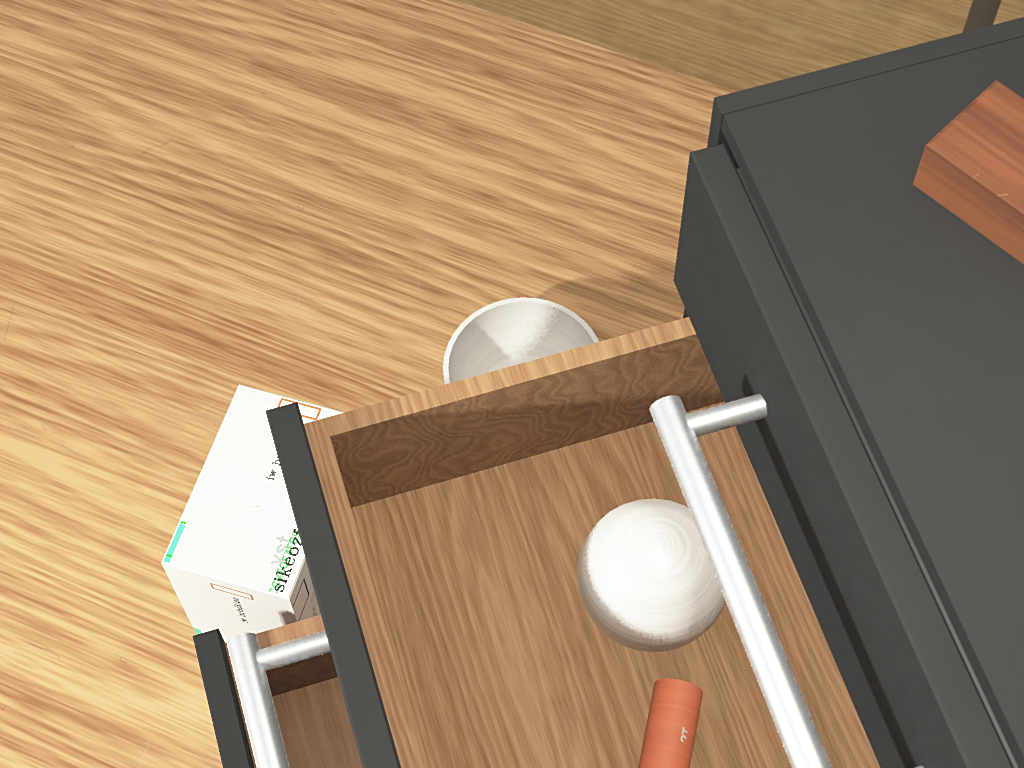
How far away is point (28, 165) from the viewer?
111.0 cm

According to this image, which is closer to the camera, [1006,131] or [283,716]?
[1006,131]

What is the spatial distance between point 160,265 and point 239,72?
159 millimetres

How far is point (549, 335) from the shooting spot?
1.024 m

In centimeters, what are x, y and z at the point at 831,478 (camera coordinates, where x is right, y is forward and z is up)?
(9.4, 50.0, -2.8)

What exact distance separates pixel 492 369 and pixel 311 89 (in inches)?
9.89

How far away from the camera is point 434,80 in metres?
1.139

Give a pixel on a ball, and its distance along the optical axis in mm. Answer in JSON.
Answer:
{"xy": [648, 577], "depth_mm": 602}

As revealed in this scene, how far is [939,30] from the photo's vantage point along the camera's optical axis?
2092 millimetres

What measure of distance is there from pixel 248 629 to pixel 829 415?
1.353ft

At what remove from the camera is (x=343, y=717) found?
821 mm

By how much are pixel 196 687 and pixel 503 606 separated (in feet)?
1.106

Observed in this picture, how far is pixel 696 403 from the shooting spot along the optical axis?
2.269ft

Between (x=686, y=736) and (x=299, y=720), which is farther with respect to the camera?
(x=299, y=720)

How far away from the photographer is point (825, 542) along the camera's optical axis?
52.4cm

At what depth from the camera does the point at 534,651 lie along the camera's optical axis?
646 millimetres

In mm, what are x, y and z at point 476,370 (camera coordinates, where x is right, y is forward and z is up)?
(-21, 1020, 8)

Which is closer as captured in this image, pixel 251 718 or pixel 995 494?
pixel 995 494
